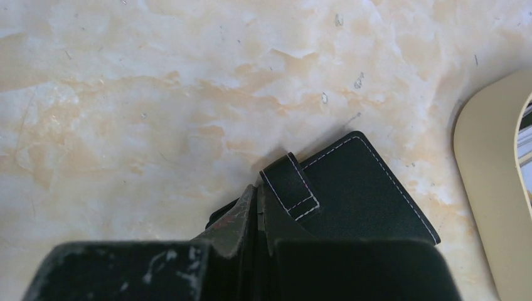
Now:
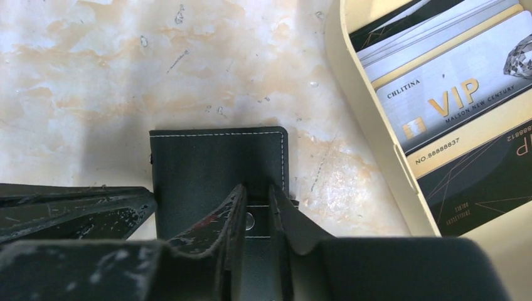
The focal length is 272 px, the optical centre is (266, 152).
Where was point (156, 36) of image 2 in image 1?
[336, 96]
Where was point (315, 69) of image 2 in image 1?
[450, 145]
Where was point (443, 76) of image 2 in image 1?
out of view
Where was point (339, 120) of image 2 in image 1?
[460, 187]
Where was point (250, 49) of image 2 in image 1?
[407, 121]
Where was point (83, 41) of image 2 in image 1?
[268, 87]
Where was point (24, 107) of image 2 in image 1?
[191, 144]
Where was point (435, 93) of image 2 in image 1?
out of view
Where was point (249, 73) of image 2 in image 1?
[403, 141]
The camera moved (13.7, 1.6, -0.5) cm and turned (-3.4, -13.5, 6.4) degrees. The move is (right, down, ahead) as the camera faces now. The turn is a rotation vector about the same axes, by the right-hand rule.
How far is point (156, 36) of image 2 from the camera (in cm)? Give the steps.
In image 1: (336, 96)
Lens distortion: small
Corrected for the turn = (336, 96) rotated by (3.4, 13.5, -6.4) degrees = (403, 61)
Parallax in x = 403 - 156 = 247 px
Pixels from centre = 403 - 266 = 137 px
Depth = (focal length × move right - pixels from centre × move ahead) / parallax = (272 × 13.7 - 137 × (-0.5)) / 247 = (3726.4 - (-68.5)) / 247 = 3794.9 / 247 = 15.4 cm
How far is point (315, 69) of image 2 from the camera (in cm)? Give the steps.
In image 1: (450, 145)
Lens distortion: small
Corrected for the turn = (450, 145) rotated by (3.4, 13.5, -6.4) degrees = (562, 96)
Parallax in x = 562 - 315 = 247 px
Pixels from centre = 562 - 266 = 296 px
Depth = (focal length × move right - pixels from centre × move ahead) / parallax = (272 × 13.7 - 296 × (-0.5)) / 247 = (3726.4 - (-148)) / 247 = 3874.4 / 247 = 15.7 cm
